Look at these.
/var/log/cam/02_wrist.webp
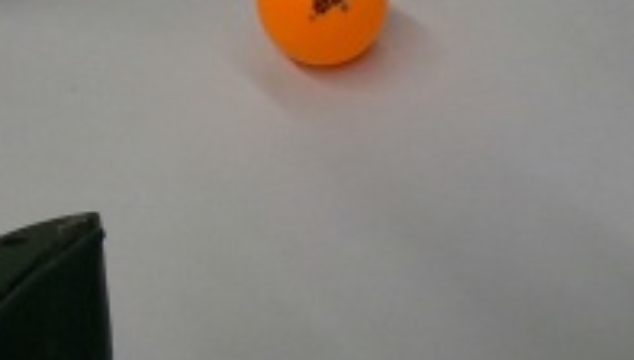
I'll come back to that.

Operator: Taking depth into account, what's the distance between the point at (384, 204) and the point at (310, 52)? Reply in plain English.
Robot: It's about 53 mm.
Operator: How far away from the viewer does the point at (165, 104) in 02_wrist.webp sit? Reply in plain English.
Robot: Roughly 220 mm from the viewpoint.
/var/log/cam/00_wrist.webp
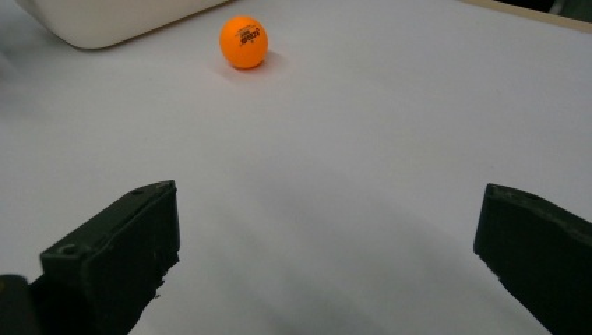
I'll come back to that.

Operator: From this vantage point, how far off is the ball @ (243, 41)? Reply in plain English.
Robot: Depth: 234 mm.
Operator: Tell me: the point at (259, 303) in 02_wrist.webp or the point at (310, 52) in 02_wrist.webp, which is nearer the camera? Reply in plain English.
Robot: The point at (259, 303) in 02_wrist.webp sits closer.
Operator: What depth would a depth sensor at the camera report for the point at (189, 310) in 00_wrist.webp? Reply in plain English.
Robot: Approximately 132 mm.
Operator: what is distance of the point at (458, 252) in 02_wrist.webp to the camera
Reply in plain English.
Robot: Roughly 173 mm from the viewpoint.
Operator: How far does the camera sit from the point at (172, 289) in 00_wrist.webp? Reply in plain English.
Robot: 139 mm from the camera.
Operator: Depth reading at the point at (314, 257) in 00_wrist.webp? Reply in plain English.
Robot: The camera is 147 mm from the point at (314, 257) in 00_wrist.webp.
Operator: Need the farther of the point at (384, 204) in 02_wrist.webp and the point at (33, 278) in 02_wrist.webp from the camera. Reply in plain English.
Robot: That would be the point at (384, 204) in 02_wrist.webp.
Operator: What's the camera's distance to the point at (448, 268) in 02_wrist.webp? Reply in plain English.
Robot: The point at (448, 268) in 02_wrist.webp sits about 171 mm away.
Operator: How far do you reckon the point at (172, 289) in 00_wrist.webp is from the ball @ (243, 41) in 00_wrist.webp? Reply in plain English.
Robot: roughly 182 mm
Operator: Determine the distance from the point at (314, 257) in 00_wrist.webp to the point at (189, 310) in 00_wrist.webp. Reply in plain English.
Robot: The distance is about 61 mm.
